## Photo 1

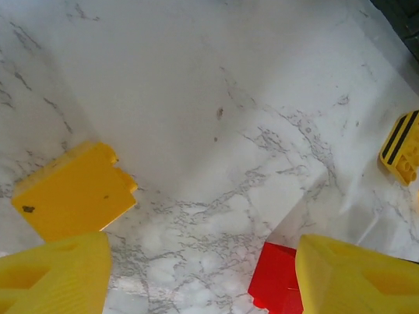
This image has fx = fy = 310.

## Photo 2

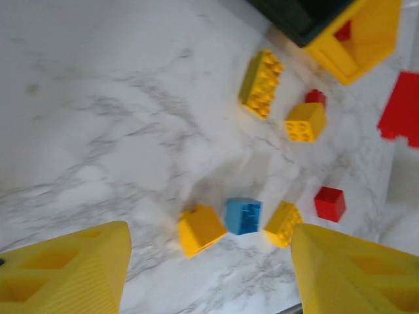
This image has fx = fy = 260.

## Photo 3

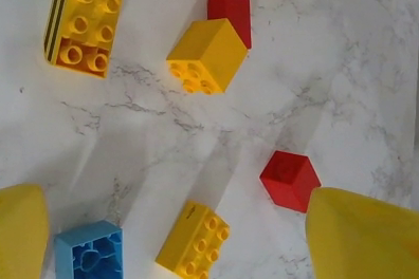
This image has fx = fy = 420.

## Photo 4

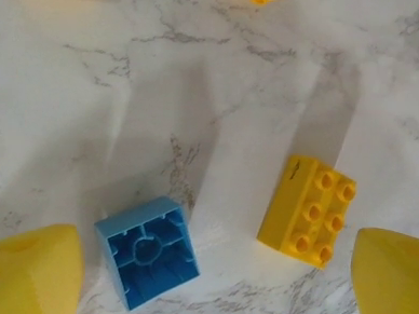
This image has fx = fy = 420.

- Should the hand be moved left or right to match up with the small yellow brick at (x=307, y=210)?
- right
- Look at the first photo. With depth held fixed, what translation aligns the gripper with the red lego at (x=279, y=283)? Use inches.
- 1.9 inches to the right, 3.8 inches down
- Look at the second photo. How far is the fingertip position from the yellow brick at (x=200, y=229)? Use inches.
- 4.9 inches
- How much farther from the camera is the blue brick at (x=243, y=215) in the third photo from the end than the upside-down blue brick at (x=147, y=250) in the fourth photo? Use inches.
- 3.6 inches
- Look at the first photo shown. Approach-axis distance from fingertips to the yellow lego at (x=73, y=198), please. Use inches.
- 1.2 inches
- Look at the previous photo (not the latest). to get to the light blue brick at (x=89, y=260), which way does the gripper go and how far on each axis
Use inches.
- 1.9 inches to the left, 5.0 inches down, 3.1 inches forward
